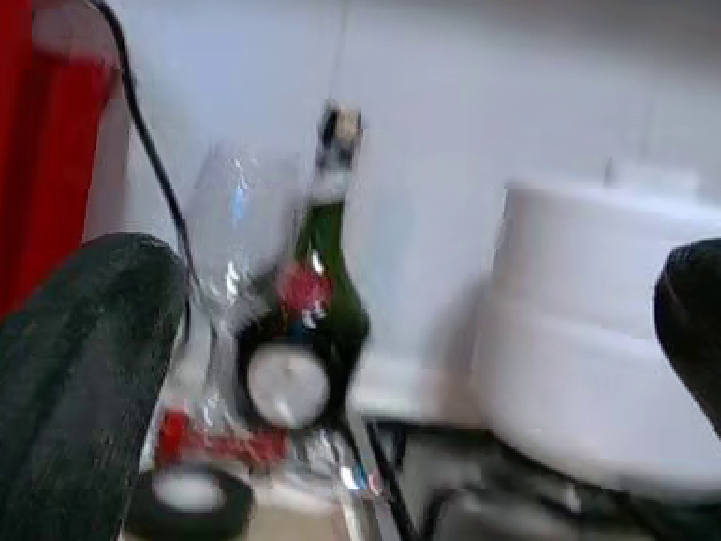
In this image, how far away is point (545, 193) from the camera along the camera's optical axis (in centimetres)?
45.4

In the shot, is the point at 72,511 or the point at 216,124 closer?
the point at 72,511

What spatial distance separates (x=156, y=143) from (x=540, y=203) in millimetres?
301

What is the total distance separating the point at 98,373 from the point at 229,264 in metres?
0.451

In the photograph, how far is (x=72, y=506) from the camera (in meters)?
0.067

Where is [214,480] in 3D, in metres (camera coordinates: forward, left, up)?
(0.415, 0.079, -0.112)

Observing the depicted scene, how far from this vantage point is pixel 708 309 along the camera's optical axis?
0.293ft

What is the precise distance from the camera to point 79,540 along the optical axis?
0.069 m

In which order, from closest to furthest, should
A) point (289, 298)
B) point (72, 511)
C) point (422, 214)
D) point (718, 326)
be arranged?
1. point (72, 511)
2. point (718, 326)
3. point (289, 298)
4. point (422, 214)

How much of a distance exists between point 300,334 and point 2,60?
0.817ft

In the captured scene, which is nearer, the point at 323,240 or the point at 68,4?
the point at 68,4

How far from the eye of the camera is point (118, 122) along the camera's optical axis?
1.604ft

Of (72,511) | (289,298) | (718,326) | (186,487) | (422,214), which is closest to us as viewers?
(72,511)

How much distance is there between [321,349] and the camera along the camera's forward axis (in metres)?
0.522

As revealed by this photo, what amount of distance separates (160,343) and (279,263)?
1.429 ft

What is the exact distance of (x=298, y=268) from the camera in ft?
1.716

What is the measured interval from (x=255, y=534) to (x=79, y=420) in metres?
0.351

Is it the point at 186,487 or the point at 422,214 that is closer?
the point at 186,487

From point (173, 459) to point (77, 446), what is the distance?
38.6cm

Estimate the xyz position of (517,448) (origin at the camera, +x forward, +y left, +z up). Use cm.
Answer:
(46.5, -9.5, -10.7)

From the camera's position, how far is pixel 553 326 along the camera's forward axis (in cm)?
44.1

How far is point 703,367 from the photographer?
0.092 m

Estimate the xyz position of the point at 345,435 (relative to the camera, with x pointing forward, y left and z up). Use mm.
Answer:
(534, 10, -114)
